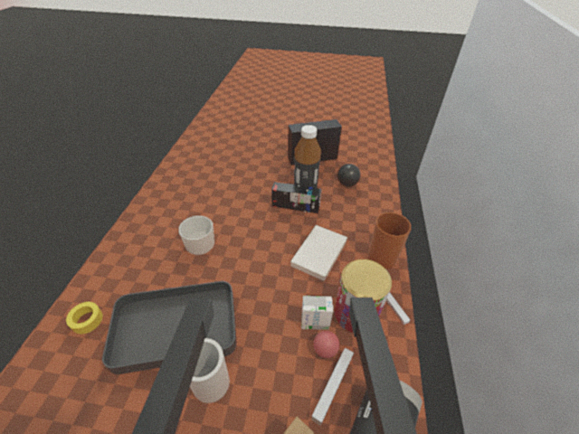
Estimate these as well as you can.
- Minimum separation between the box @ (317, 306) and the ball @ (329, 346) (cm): 1.4 centimeters
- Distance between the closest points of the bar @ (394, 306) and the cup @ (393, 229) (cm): 4.1 centimeters
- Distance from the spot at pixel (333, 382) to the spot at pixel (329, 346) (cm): 4.8 centimeters
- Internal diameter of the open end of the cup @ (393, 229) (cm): 5.8 centimeters
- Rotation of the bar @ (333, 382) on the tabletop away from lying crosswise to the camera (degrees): 59°
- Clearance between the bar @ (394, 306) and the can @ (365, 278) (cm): 2.8 centimeters
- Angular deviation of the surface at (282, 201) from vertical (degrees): 0°
